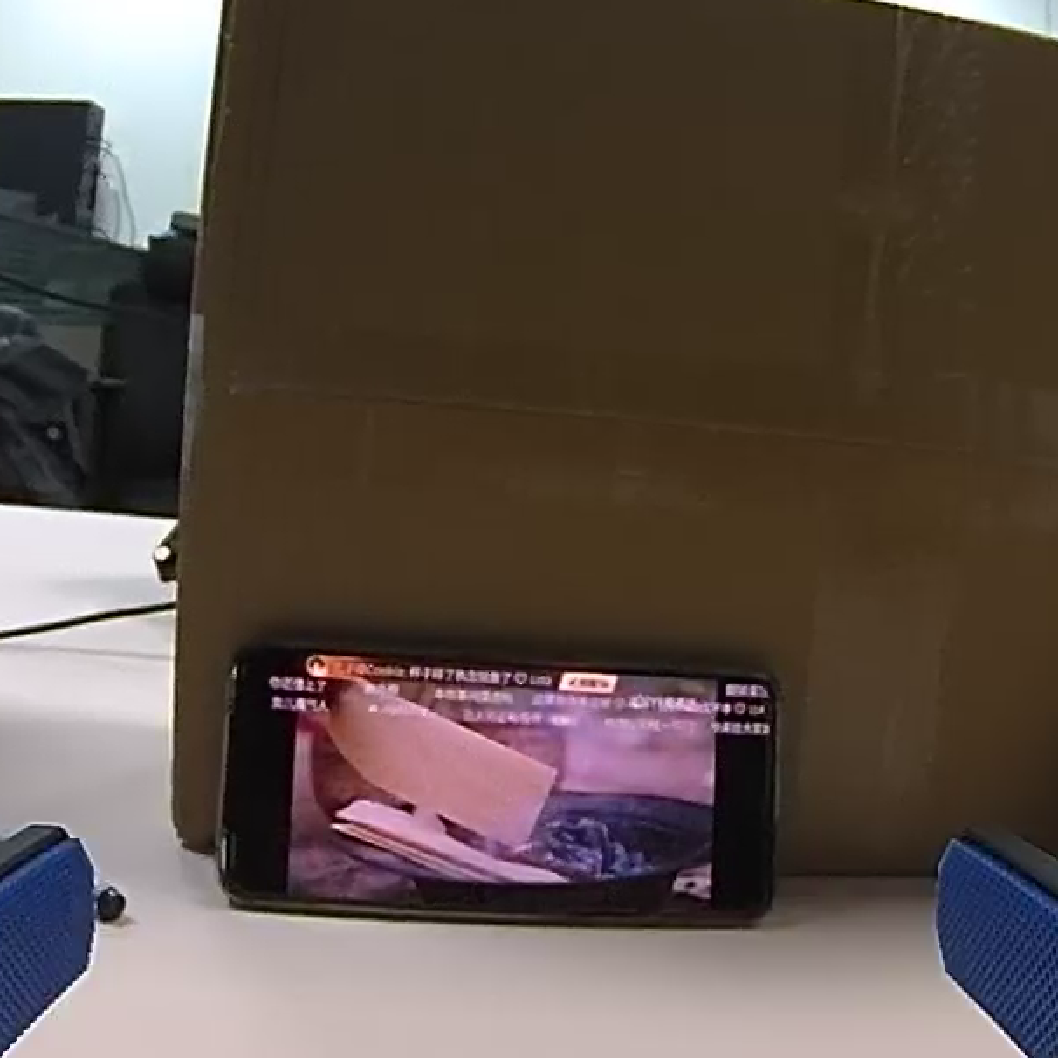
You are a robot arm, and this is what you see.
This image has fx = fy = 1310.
Input: in this photo, which way does the large cardboard box near [762, 398] have to slide to end up at the phone: right or left?
Output: left
Input: Would the phone be narrow enough to fit between fingers spread 10 cm apart?
Output: yes
Input: Hey, in this wrist-cam shot, is the large cardboard box near [762, 398] down or up from the phone?
Output: up
